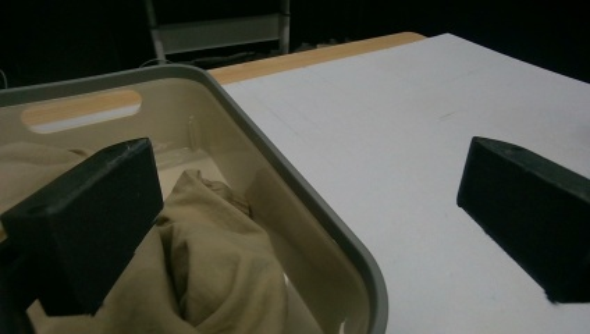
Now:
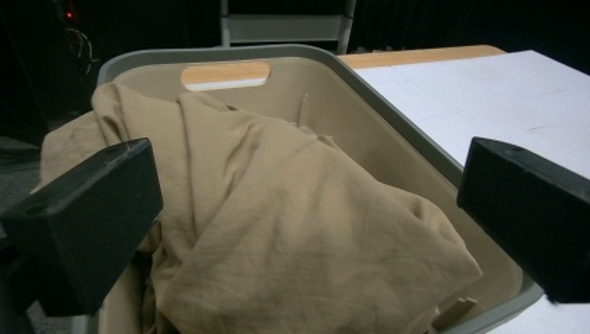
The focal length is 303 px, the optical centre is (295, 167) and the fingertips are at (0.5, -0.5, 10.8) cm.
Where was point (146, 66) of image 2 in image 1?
out of view
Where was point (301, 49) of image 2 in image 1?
[170, 69]
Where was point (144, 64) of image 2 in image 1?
out of view
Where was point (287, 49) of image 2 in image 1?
[154, 71]
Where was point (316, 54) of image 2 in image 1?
[189, 73]
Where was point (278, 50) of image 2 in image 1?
[145, 74]
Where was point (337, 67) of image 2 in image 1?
[210, 85]
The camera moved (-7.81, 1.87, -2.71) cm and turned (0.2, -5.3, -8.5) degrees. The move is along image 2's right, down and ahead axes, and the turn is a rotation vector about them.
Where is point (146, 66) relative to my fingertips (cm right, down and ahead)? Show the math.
In image 1: out of view, so can't triangulate
Estimated depth: about 27.4 cm
Right of the camera = (x - centre x) * depth / focal length = (146 - 295) * 27.4 / 303 = -13.5 cm
Down from the camera = (y - centre y) * depth / focal length = (66 - 167) * 27.4 / 303 = -9.1 cm
From the fingertips = (right, down, depth) - fingertips = (-13.5, -9.1, 27.4) - (0.5, -0.5, 10.8) = (-14.0, -8.6, 16.6) cm
Between the fingers? no
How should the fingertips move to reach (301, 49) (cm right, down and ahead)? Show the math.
In image 1: (170, 69)
Lens distortion: small
With the camera's turn undone = (170, 69) rotated by (-0.2, 5.3, 8.5) degrees = (217, 58)
Disparity in x = 217 - 301 = -84 px
Pixels from centre = 217 - 295 = -78 px
Depth = (focal length * move right - pixels from centre * move ahead) / disparity = (303 * (-7.81) - (-78) * (-2.71)) / (-84) = (-2366.43 - 211.38) / (-84) = -2577.81 / (-84) = 30.7 cm
Right of the camera = (x - centre x) * depth / focal length = (301 - 295) * 30.7 / 303 = 0.6 cm
Down from the camera = (y - centre y) * depth / focal length = (49 - 167) * 30.7 / 303 = -12.0 cm
From the fingertips = (right, down, depth) - fingertips = (0.6, -12.0, 30.7) - (0.5, -0.5, 10.8) = (0.1, -11.5, 19.9) cm
Between the fingers? no
